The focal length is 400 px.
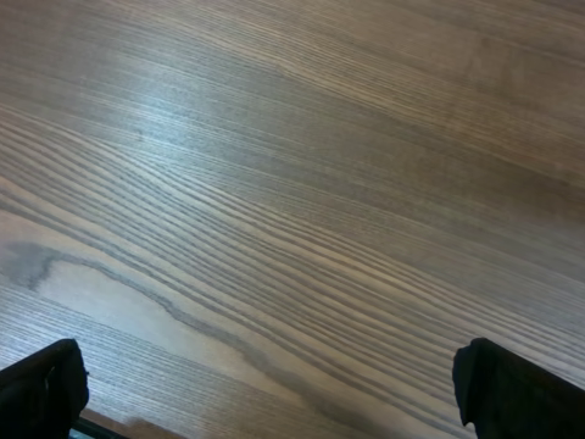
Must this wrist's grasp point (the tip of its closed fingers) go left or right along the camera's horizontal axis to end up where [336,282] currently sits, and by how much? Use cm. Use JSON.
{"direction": "right", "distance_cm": 4.4}

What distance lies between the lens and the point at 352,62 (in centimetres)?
36.9

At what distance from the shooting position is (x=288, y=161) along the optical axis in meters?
0.360

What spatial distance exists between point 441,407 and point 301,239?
186 millimetres

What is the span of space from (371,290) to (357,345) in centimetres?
4.9

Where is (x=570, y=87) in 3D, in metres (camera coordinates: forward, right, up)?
(0.366, 0.253, 0.120)

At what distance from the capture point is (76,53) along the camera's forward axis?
370mm

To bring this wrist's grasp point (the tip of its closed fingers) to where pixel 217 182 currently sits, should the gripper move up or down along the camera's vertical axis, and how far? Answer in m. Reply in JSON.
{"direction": "up", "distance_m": 0.068}

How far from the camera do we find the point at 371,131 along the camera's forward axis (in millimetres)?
363

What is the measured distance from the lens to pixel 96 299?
0.350 meters

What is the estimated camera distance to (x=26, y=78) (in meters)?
0.369

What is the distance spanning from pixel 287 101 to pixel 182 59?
10.8 centimetres

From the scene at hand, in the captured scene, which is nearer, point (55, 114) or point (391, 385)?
point (391, 385)

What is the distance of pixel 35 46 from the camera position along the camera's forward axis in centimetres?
37.1

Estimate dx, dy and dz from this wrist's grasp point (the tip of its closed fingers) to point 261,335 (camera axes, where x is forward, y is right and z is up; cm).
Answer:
(25.1, -2.3, -6.8)

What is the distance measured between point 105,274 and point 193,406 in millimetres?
141

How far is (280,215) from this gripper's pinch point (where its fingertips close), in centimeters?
26.3

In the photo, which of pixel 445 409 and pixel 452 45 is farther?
pixel 452 45

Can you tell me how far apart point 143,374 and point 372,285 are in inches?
8.54

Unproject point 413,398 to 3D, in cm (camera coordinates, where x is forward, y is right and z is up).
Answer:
(34.0, 10.4, -15.3)

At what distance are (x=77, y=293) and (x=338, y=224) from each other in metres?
0.244

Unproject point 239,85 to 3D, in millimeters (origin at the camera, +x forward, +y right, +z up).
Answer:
(367, -49, 124)

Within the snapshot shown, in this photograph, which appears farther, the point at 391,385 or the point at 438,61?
the point at 438,61

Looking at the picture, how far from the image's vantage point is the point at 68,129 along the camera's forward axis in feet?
1.194

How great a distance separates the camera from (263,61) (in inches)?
14.52
